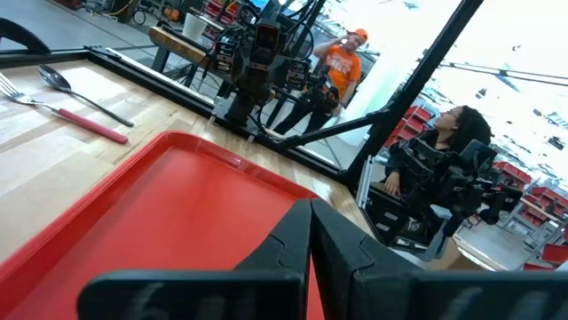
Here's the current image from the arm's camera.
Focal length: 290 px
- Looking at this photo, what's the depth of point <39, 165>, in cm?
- Roughly 32.3 cm from the viewpoint.
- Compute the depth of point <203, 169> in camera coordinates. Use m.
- 0.509 m from the camera.
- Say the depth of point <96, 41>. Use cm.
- 352.8 cm, roughly.
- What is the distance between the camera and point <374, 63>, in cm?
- Estimated at 457.6 cm.
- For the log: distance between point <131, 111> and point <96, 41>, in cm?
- About 387.5 cm.
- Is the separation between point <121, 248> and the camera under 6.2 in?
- nope
